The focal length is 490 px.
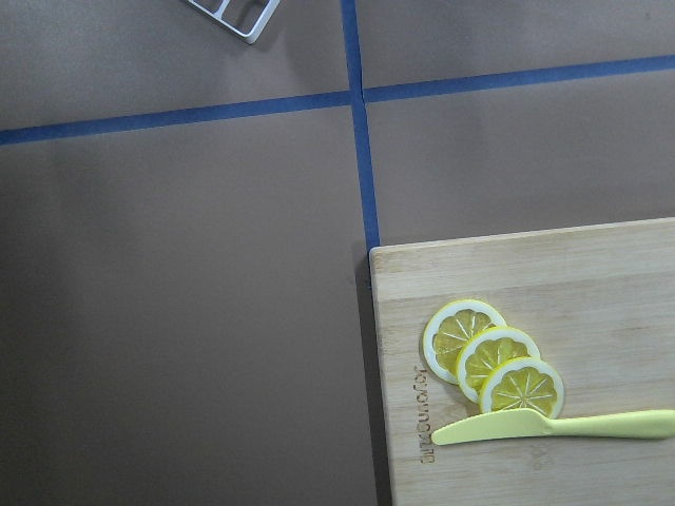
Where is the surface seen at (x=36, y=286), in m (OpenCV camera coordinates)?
(-0.220, 0.022, 0.357)

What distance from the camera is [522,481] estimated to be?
1.156 feet

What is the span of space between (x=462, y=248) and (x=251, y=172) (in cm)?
15.8

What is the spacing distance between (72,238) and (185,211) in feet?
0.277

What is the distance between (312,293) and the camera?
14.05 inches

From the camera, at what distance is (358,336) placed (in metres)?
0.359

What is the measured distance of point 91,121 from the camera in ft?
1.146

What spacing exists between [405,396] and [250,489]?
0.448 ft

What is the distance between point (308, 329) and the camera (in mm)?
358

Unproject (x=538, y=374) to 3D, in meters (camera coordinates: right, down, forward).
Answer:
(0.138, 0.082, 0.339)

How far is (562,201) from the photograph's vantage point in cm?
35.2

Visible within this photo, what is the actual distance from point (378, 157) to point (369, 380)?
0.531 ft

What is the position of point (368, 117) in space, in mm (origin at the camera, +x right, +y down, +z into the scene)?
(22, -98, 349)

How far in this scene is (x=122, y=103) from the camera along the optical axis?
0.348 metres

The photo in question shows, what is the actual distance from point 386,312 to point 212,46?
0.734 feet

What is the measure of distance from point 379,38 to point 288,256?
16.7 cm

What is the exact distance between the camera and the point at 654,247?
13.38 inches

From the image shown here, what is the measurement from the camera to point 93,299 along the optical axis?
35.7 cm

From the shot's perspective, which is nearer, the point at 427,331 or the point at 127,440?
the point at 427,331
